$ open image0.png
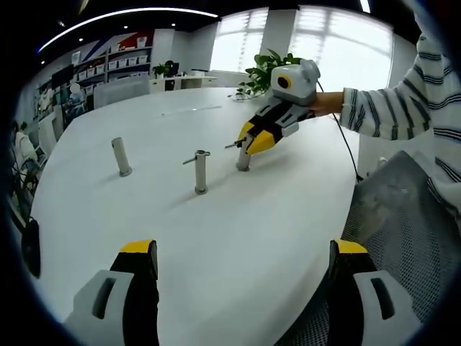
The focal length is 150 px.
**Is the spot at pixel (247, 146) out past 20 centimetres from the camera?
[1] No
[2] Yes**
[2] Yes

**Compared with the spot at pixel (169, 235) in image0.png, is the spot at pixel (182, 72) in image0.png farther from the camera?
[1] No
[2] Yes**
[2] Yes

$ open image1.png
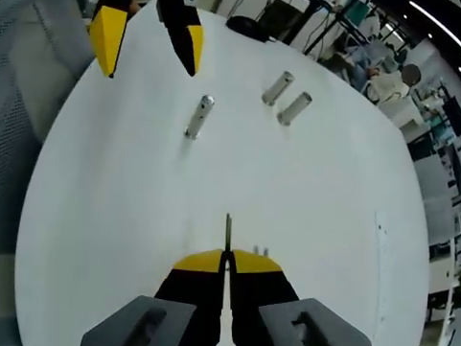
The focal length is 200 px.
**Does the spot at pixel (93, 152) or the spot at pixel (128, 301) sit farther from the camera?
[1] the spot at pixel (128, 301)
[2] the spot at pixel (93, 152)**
[2] the spot at pixel (93, 152)

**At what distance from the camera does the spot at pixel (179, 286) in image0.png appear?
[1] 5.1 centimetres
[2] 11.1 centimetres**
[2] 11.1 centimetres

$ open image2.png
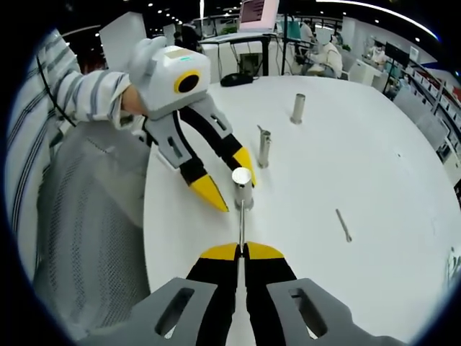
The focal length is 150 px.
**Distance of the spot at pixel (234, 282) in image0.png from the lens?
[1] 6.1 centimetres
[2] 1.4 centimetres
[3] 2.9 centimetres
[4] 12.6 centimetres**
[4] 12.6 centimetres

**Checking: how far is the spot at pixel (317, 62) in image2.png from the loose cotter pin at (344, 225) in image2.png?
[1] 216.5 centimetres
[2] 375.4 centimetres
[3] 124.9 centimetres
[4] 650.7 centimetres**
[1] 216.5 centimetres

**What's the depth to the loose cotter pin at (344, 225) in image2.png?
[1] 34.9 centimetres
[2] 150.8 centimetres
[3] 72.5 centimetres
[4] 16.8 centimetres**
[4] 16.8 centimetres

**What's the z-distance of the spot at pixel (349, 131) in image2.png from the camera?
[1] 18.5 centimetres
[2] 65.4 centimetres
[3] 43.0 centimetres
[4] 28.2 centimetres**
[4] 28.2 centimetres

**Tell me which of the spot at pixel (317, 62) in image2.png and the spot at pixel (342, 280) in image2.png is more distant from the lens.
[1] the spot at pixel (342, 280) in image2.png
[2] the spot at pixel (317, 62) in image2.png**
[2] the spot at pixel (317, 62) in image2.png

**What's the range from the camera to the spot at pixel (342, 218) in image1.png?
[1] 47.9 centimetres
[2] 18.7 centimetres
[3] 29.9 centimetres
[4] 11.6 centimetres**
[3] 29.9 centimetres

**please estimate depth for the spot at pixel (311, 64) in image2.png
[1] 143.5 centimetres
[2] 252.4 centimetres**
[1] 143.5 centimetres

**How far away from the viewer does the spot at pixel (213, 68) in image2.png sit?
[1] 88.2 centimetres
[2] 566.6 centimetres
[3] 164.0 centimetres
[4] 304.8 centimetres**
[3] 164.0 centimetres

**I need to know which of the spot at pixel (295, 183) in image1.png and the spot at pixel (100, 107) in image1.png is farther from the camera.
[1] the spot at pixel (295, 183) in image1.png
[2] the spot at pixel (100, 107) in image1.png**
[1] the spot at pixel (295, 183) in image1.png

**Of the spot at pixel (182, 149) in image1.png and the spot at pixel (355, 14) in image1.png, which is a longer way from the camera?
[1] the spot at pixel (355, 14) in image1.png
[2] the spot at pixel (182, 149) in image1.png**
[1] the spot at pixel (355, 14) in image1.png

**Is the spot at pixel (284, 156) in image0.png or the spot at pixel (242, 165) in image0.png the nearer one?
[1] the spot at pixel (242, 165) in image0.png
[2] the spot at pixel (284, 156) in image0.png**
[1] the spot at pixel (242, 165) in image0.png

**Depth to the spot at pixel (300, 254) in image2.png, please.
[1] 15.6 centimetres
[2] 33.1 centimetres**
[1] 15.6 centimetres

